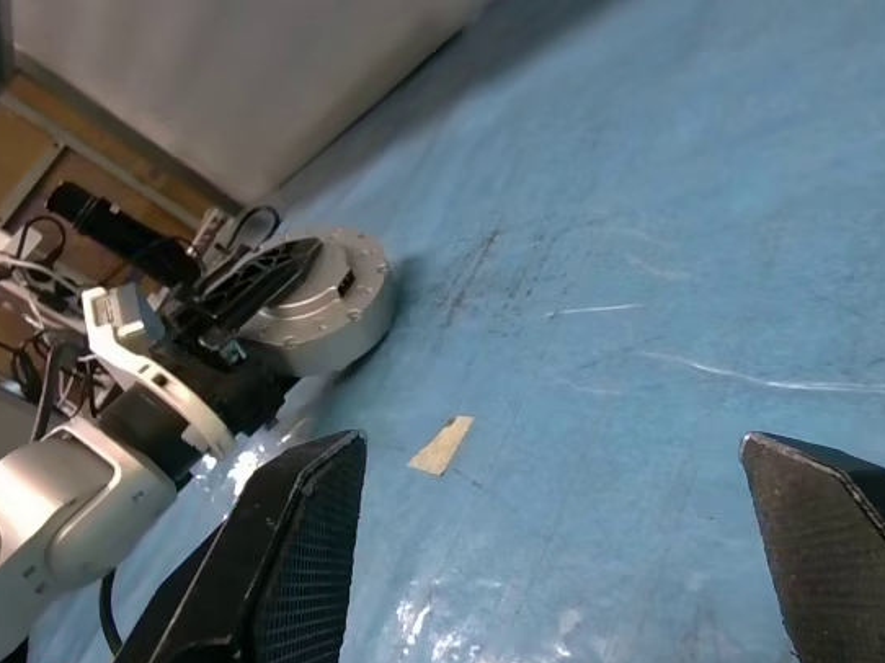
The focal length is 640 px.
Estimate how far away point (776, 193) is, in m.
0.182
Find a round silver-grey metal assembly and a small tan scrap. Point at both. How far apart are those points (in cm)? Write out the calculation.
Round silver-grey metal assembly: at (315, 330), depth: about 31.5 cm
Small tan scrap: at (435, 456), depth: about 24.3 cm
Offset in the image plane: about 8.5 cm
Depth offset = 31.5 - 24.3 = 7.2 cm
Straight-line distance = sqrt(offset in the image plane^2 + depth offset^2) = sqrt(8.5^2 + 7.2^2) = 11.1 cm
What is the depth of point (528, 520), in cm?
18.6
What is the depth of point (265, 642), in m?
0.062
